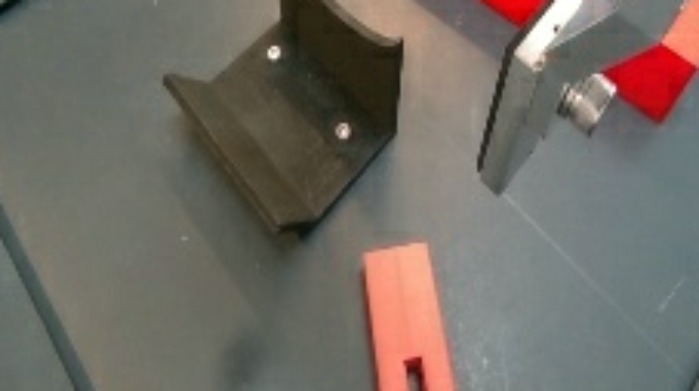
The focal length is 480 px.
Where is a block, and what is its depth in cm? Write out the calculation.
Pixel: (408, 324)
Edges: (380, 376), (450, 367)
Apparent span = √((450 - 380)² + (376 - 367)²) = 71 px
Real span ≈ 3.9 cm
Distance = focal length × real span / apparent span = 480 × 3.9 / 71 = 26.4 cm
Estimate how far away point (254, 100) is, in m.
0.349
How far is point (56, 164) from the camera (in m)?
0.334
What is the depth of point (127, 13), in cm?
39.4
